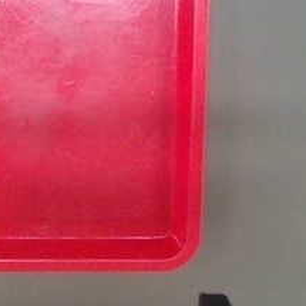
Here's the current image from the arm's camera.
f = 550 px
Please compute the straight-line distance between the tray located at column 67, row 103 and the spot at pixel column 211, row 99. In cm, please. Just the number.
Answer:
14.6
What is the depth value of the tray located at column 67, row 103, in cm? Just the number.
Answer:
55.0
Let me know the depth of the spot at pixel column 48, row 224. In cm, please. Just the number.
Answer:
57.8
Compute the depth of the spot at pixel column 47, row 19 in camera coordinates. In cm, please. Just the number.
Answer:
52.7
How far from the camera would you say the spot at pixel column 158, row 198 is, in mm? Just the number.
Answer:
586
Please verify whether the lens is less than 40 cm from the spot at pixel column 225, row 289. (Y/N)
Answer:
N
